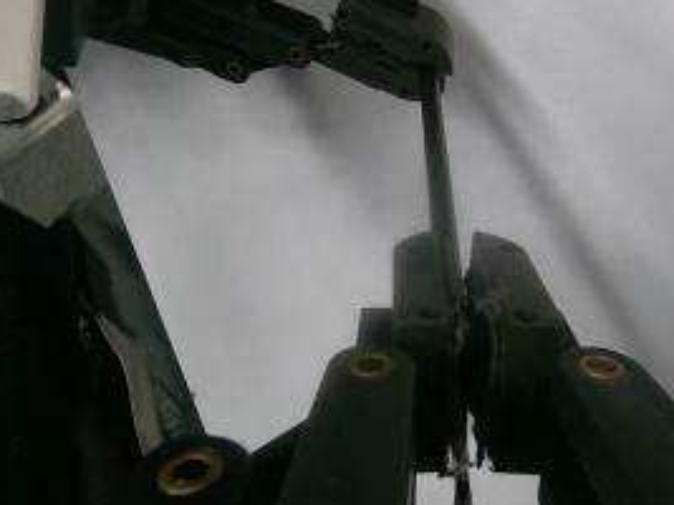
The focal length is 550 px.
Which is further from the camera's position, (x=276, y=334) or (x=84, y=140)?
(x=84, y=140)

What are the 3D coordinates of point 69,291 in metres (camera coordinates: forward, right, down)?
(0.298, -0.136, 0.020)

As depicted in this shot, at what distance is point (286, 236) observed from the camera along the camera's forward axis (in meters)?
0.243

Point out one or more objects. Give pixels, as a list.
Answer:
- rod (440,180)

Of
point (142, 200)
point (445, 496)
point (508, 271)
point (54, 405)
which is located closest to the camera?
point (508, 271)

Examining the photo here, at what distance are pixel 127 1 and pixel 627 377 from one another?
16.6cm

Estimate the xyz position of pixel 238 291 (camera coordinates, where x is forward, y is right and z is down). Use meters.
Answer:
(0.246, -0.042, 0.017)

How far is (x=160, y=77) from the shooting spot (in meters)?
0.302

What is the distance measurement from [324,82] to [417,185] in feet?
0.238

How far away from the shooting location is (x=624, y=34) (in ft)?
0.671

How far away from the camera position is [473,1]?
237 mm

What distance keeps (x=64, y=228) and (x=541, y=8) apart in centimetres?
28.2

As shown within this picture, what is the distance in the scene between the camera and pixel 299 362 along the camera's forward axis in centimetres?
22.5

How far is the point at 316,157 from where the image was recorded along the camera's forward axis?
0.813 feet

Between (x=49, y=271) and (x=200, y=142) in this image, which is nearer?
(x=200, y=142)

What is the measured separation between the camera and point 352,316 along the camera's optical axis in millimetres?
221

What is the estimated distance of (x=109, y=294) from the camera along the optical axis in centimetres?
29.7

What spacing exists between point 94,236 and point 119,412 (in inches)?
4.02
